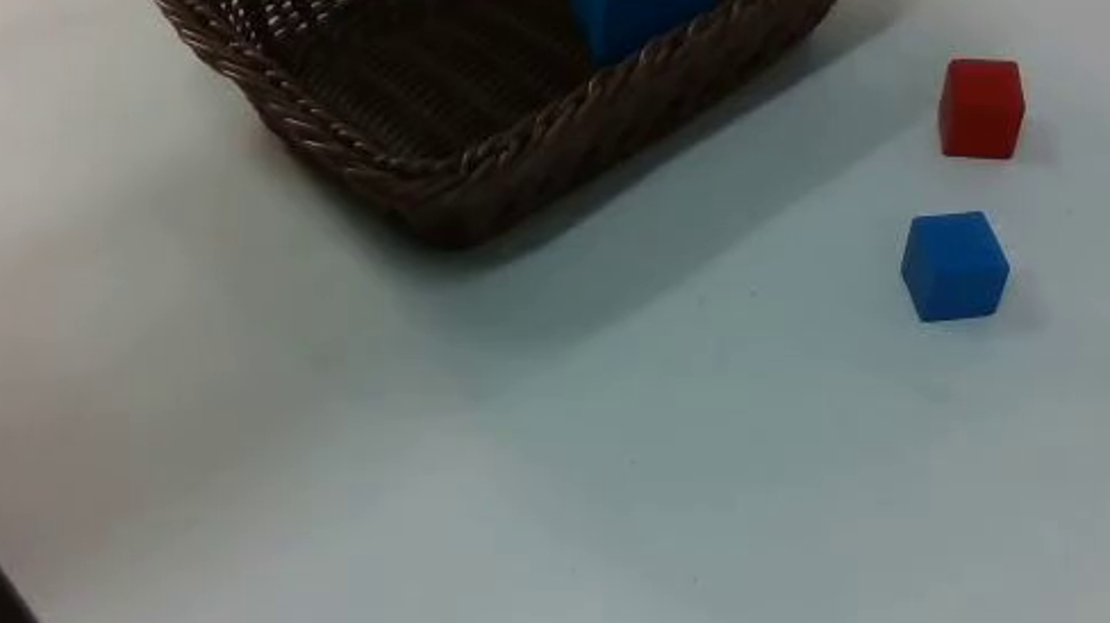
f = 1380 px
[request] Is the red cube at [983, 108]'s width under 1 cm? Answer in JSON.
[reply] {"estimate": false}
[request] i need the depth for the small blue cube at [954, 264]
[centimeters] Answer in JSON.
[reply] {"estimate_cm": 51.1}
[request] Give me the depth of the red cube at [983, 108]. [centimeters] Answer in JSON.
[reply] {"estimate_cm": 57.3}
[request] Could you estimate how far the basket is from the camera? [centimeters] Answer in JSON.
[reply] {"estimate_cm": 61.8}
